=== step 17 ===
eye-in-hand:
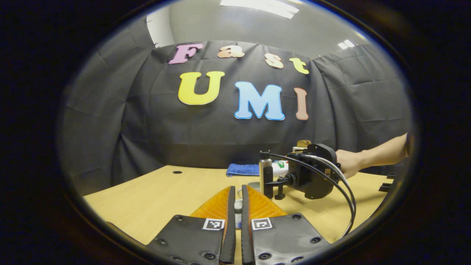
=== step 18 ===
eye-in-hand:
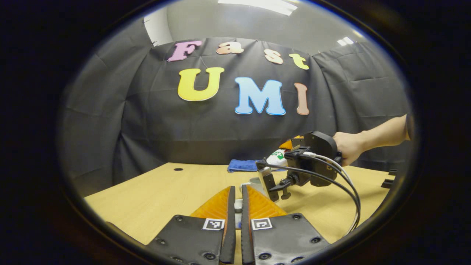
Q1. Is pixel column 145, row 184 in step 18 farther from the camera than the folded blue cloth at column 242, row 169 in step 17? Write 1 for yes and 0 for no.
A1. 0

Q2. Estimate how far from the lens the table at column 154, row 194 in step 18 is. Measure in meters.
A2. 0.304 metres

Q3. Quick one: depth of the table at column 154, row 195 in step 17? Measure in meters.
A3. 0.317 metres

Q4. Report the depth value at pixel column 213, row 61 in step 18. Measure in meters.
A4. 0.798 metres

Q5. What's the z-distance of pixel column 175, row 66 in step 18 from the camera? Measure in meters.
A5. 0.748 metres

